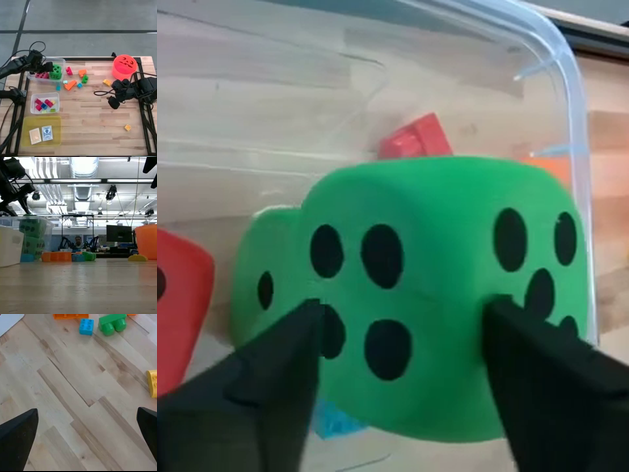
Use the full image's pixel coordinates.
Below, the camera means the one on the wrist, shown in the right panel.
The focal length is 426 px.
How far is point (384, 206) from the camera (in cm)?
10.6
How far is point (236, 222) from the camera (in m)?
0.25
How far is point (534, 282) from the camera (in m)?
0.11
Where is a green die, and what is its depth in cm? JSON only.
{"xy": [429, 309], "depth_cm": 10.0}
